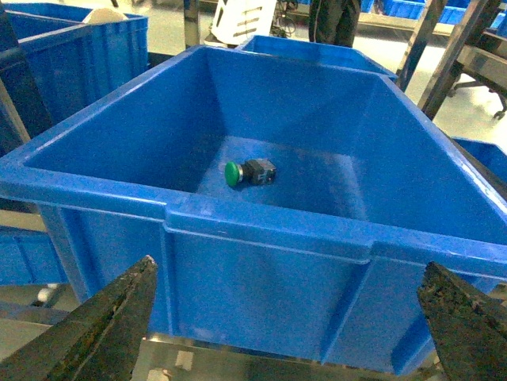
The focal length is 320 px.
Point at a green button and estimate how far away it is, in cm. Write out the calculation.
Location: (247, 171)
Endpoints: (225, 176), (275, 170)
Apparent size = √((275 − 225)² + (176 − 170)²) = 50 px
Physical size ≈ 8.2 cm
Distance = focal length × physical size / apparent size = 320 × 8.2 / 50 = 52.5 cm
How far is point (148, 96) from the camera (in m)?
0.365
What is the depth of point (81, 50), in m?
0.581
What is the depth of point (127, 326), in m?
0.082
